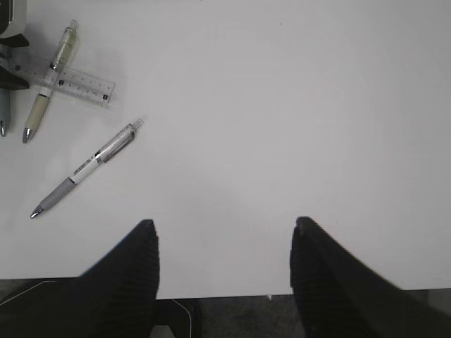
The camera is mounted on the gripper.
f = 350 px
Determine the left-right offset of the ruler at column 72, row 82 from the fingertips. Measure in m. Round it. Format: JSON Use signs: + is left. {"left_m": 0.16}
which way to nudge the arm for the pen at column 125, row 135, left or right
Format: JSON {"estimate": "left"}
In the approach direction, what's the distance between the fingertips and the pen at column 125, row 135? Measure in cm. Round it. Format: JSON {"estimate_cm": 25}
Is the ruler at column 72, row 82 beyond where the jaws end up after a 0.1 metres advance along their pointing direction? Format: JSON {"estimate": true}
